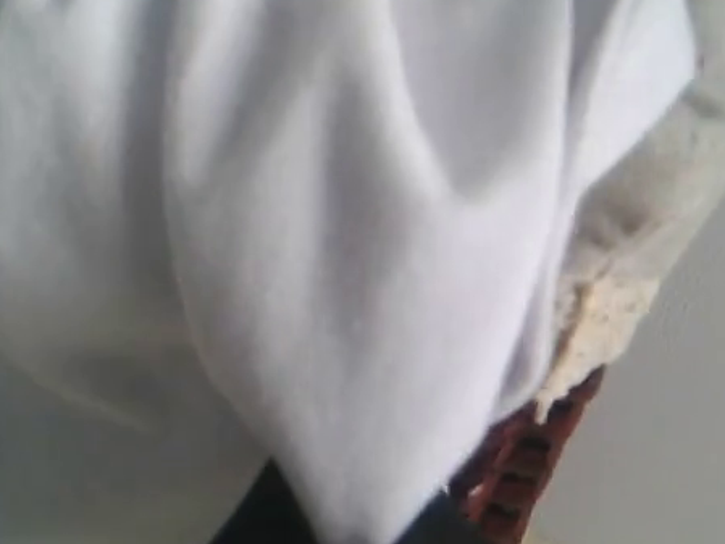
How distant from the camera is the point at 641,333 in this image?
411 millimetres

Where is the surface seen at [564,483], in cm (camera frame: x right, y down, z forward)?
(12.1, 12.7, 48.9)

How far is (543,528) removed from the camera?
20.26 inches

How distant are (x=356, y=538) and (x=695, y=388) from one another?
36.7 cm

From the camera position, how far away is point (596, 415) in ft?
1.484

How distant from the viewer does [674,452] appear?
0.438 metres

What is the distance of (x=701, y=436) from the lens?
424 mm

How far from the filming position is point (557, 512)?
0.502 meters

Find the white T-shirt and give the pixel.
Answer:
[309, 220]

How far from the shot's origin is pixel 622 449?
1.490 ft

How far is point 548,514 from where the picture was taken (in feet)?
1.665

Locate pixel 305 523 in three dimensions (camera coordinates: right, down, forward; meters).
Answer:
(-0.006, 0.027, 0.086)

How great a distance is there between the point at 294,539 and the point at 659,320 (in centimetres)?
35.7

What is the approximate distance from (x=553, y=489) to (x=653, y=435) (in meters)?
0.083
